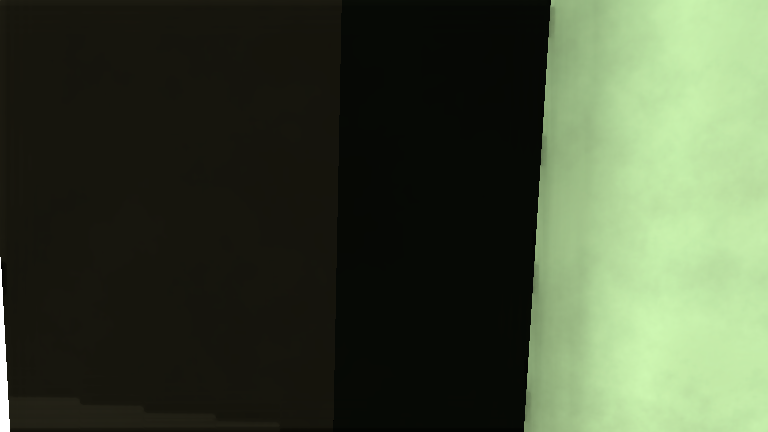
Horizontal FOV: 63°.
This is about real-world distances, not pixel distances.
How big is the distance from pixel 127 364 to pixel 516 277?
223mm

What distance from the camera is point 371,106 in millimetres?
314

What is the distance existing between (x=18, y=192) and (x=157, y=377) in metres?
0.131

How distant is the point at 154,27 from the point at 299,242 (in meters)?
0.136

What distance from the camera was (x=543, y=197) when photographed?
1280mm

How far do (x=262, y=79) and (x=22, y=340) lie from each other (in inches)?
8.33

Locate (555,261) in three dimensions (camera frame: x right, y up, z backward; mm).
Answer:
(352, -93, -1292)

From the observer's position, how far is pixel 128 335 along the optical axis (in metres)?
0.355

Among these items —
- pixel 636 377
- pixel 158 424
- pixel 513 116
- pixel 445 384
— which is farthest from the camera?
pixel 636 377

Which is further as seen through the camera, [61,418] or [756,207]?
[756,207]

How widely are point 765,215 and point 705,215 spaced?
4.22 inches

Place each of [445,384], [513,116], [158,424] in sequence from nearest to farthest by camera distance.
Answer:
[513,116] → [445,384] → [158,424]

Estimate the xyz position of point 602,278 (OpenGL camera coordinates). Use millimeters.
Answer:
(444, -127, -1280)

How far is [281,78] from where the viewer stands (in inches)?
12.62

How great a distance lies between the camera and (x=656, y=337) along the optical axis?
127.5cm

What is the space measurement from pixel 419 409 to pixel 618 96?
1056 mm

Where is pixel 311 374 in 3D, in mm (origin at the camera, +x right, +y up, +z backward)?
(-39, -85, -338)

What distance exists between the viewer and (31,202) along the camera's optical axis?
0.356 metres

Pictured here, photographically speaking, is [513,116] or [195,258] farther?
[195,258]

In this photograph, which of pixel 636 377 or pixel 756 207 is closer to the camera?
pixel 756 207

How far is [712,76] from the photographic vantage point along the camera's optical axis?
3.923 ft

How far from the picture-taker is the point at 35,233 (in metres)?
0.358

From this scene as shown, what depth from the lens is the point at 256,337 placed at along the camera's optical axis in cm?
34.1
